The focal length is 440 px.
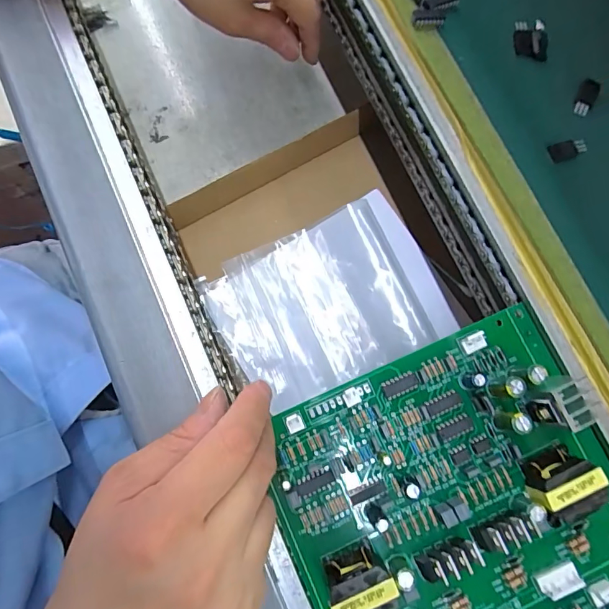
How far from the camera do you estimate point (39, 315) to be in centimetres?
31.5

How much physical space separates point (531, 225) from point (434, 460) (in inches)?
5.26

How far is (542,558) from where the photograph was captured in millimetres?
216

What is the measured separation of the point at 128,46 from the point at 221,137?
5.01 inches

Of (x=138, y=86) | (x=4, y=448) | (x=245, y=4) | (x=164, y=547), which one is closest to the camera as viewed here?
(x=164, y=547)

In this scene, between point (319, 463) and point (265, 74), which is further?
point (265, 74)

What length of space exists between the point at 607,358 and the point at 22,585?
1.016ft

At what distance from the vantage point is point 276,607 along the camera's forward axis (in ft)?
0.649

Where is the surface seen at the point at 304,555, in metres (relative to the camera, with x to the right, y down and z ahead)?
(0.000, 0.122, 0.213)

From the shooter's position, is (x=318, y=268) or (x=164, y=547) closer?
(x=164, y=547)

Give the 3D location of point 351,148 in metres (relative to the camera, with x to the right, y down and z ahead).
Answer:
(0.038, -0.127, 0.356)

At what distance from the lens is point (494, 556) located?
21.5 cm

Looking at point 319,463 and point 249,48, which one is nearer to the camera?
point 319,463

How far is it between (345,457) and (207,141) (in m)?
0.275

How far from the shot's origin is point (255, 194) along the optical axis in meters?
0.353

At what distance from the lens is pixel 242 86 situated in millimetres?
377

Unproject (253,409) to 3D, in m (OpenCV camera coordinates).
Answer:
(-0.022, 0.045, 0.188)

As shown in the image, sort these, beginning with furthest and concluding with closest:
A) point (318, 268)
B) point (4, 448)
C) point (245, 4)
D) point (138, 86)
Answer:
point (138, 86)
point (318, 268)
point (245, 4)
point (4, 448)

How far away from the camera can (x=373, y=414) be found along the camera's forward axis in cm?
22.5

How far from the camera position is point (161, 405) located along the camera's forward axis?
212mm

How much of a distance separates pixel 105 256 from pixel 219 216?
5.43 inches

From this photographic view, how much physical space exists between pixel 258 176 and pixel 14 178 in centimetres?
41.0

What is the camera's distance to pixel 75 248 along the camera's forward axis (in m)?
0.227
